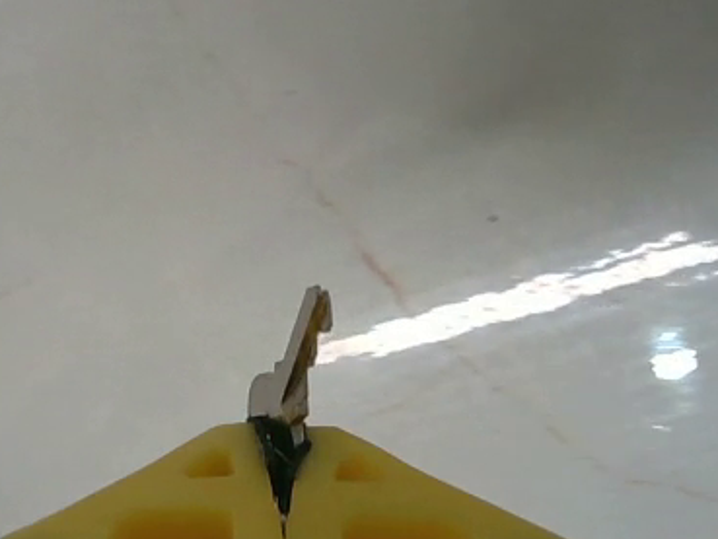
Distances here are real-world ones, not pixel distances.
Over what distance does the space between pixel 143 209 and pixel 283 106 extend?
4.2 cm

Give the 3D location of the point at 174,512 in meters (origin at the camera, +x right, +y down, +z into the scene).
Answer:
(-0.017, 0.023, 0.073)

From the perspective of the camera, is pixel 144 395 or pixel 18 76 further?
pixel 144 395

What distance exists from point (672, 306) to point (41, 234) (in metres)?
0.13

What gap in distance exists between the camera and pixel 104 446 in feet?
0.64

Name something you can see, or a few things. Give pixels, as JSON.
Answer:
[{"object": "key", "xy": [296, 359]}]

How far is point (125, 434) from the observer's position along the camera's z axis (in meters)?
0.19

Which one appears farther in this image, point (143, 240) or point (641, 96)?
point (143, 240)

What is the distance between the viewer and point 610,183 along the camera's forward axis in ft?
0.42

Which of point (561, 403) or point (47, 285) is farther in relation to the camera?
point (47, 285)

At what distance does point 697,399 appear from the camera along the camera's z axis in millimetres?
140

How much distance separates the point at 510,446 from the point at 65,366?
0.354 feet

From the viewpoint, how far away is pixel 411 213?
0.461ft

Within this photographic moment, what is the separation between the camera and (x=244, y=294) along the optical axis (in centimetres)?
16.0

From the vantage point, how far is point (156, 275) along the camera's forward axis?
0.17 metres

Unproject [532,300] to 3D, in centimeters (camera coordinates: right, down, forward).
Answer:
(3.0, 0.5, 14.1)

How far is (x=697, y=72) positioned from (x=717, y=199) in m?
0.02

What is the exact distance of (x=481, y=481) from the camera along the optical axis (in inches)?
6.38
